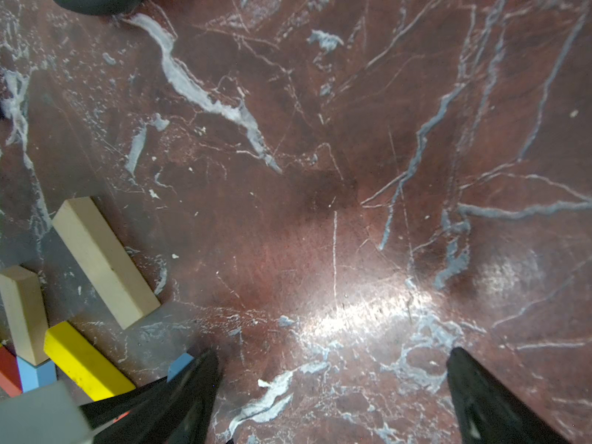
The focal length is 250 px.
- Jaw opening for the plain wooden bar @ (89,238) in cm? Round it.
= 3
- wondering how long the plain wooden bar @ (89,238) is
Use cm. Round it.
= 9
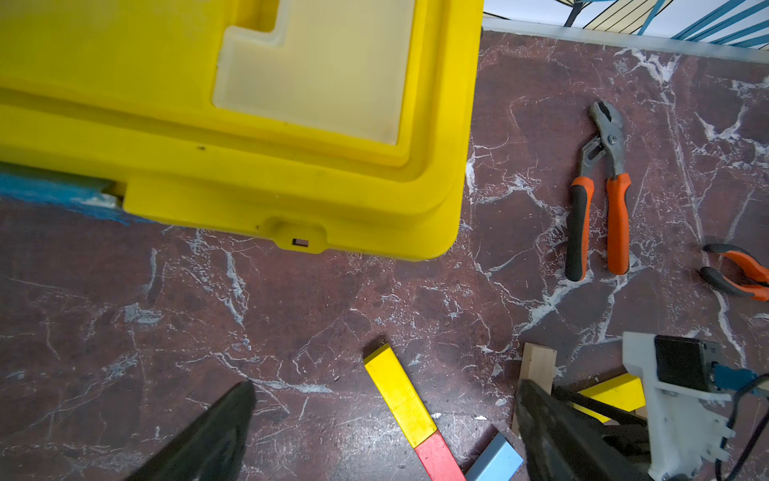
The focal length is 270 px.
- Jaw opening for the yellow bar @ (383,366) in cm? Round it.
= 3
